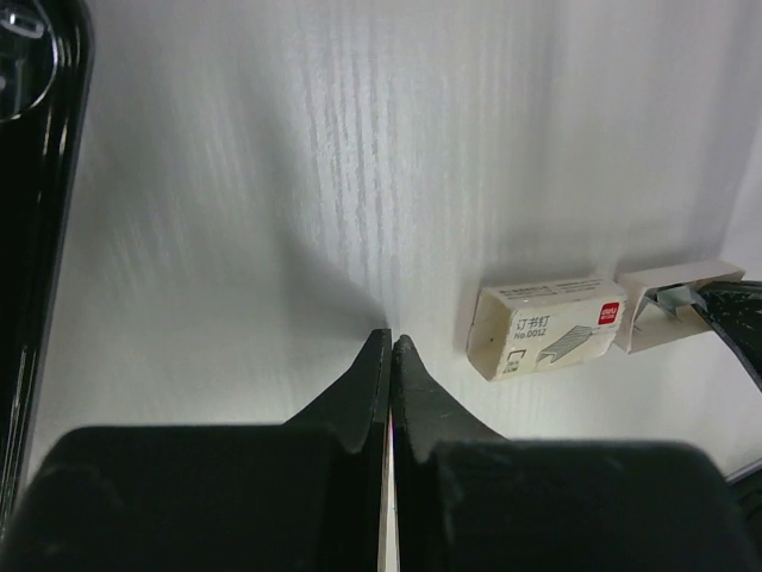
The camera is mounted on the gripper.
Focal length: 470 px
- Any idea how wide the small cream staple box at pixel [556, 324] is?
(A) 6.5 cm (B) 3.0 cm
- B
